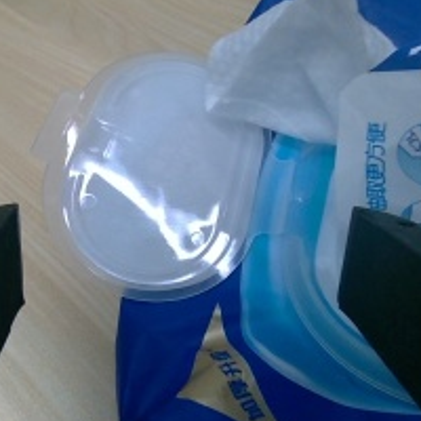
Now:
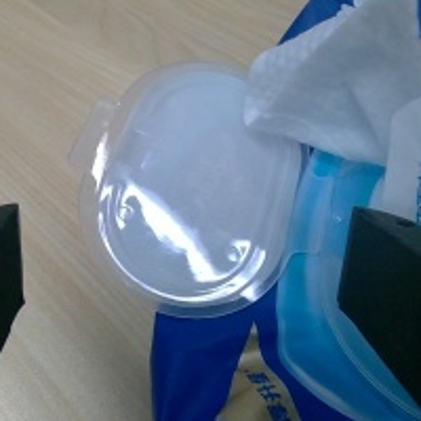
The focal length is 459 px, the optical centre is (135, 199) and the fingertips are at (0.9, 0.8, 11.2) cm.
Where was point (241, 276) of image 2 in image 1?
[205, 259]
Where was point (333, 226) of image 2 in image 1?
[295, 207]
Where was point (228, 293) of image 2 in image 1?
[192, 276]
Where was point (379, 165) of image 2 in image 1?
[333, 143]
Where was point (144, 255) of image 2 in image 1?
[108, 242]
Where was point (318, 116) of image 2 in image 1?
[276, 100]
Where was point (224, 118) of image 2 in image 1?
[187, 107]
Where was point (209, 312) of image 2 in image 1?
[172, 295]
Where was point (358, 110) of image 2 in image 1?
[313, 91]
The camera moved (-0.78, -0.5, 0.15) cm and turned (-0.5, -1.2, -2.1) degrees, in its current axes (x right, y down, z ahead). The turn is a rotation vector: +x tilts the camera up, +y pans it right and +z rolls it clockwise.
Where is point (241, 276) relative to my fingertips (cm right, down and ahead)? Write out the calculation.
Match in image 1: (205, 259)
Lens distortion: small
With the camera's turn undone = (205, 259) rotated by (0.5, 1.2, 2.1) degrees = (213, 258)
Shift in x = 213 − 241 = -28 px
Pixels from centre = 213 − 135 = 78 px
Depth = (focal length × move right − pixels from centre × move ahead) / shift = (459 × (-0.78) − 78 × 0.15) / (-28) = (-358.02 − 11.7) / (-28) = -369.72 / (-28) = 13.2 cm
Right of the camera = (x − centre x) × depth / focal length = (241 − 135) × 13.2 / 459 = 3.0 cm
Down from the camera = (y − centre y) × depth / focal length = (276 − 199) × 13.2 / 459 = 2.2 cm
From the fingertips = (right, down, depth) − fingertips = (3.0, 2.2, 13.2) − (0.9, 0.8, 11.2) = (2.1, 1.4, 2.0) cm
If I closed now, would that point be between the fingertips? no
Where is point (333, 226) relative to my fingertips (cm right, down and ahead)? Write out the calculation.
Match in image 1: (295, 207)
Lens distortion: small
With the camera's turn undone = (295, 207) rotated by (0.5, 1.2, 2.1) degrees = (306, 209)
Shift in x = 306 − 333 = -27 px
Pixels from centre = 306 − 135 = 171 px
Depth = (focal length × move right − pixels from centre × move ahead) / shift = (459 × (-0.78) − 171 × 0.15) / (-27) = (-358.02 − 25.65) / (-27) = -383.67 / (-27) = 14.2 cm
Right of the camera = (x − centre x) × depth / focal length = (333 − 135) × 14.2 / 459 = 6.1 cm
Down from the camera = (y − centre y) × depth / focal length = (226 − 199) × 14.2 / 459 = 0.8 cm
From the fingertips = (right, down, depth) − fingertips = (6.1, 0.8, 14.2) − (0.9, 0.8, 11.2) = (5.2, 0.0, 3.0) cm
If I closed now, would that point be between the fingertips? no
